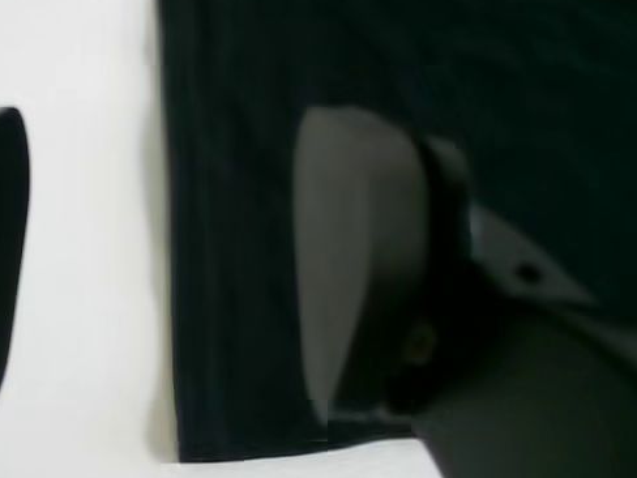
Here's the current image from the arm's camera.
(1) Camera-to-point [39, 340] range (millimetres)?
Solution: 276
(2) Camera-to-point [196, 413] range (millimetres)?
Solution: 273
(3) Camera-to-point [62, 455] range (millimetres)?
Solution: 263
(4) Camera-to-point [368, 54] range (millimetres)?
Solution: 327
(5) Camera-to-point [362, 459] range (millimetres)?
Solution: 278
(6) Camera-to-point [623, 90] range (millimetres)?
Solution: 326
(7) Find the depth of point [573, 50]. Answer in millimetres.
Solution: 332
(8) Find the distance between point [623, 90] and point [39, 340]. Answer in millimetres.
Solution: 265
